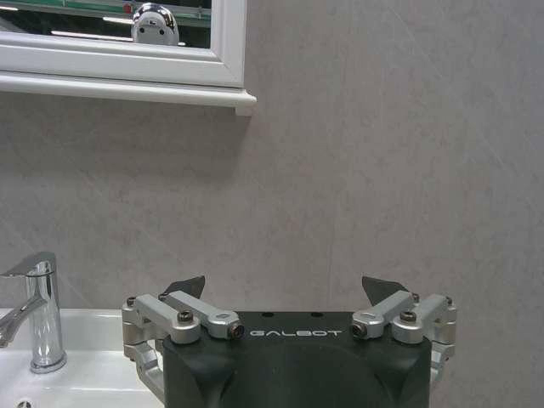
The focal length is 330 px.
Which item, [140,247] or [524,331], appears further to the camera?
[524,331]

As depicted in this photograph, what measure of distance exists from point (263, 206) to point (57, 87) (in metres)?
0.356

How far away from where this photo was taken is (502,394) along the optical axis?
69.3 centimetres

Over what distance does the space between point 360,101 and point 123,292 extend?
1.805 feet

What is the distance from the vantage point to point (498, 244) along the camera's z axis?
0.644 meters

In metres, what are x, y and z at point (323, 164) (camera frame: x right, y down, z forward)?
(0.102, -0.076, 0.599)

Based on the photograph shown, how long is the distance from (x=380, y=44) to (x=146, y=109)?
0.420m

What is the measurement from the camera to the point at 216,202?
59.3 centimetres

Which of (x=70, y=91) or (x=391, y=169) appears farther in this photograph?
(x=391, y=169)

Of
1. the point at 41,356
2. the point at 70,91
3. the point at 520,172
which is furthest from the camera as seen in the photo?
the point at 520,172

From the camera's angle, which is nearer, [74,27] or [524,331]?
[74,27]

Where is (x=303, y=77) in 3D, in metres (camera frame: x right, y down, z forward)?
(0.063, -0.224, 0.574)

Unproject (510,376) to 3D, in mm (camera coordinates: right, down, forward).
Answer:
(513, 359, 689)

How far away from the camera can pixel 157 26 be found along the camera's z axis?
1.546 feet

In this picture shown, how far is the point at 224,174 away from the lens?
0.587 metres

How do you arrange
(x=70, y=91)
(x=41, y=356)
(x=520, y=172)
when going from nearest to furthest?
(x=70, y=91) < (x=41, y=356) < (x=520, y=172)

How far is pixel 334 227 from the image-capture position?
61.9 centimetres

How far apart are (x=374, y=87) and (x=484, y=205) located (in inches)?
12.31

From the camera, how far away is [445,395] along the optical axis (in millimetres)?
684

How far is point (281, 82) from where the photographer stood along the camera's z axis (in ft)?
1.876

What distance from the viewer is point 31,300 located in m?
0.493

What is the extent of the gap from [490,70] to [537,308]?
1.593ft

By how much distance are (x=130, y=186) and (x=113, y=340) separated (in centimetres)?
27.7
